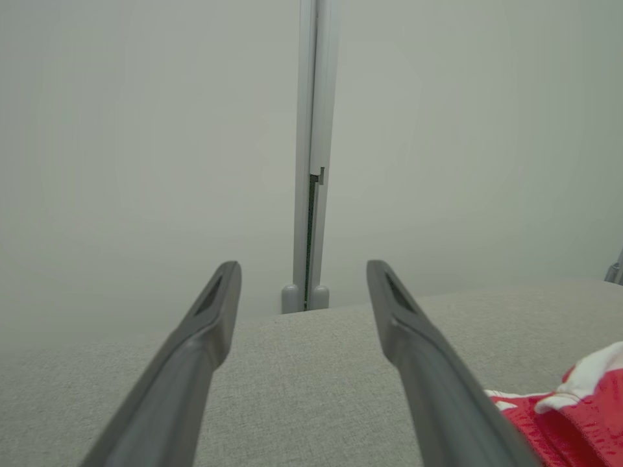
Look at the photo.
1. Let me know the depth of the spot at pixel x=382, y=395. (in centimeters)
About 26.3 centimeters.
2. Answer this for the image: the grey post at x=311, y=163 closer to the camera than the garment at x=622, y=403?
No.
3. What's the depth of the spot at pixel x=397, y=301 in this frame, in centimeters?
It's 9.0 centimeters away.
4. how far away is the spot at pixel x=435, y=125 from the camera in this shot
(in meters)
I'd say 0.667 meters.
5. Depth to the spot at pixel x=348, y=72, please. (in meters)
Depth: 0.588 meters.
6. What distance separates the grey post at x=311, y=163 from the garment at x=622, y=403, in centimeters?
Best guess: 54.5 centimeters.
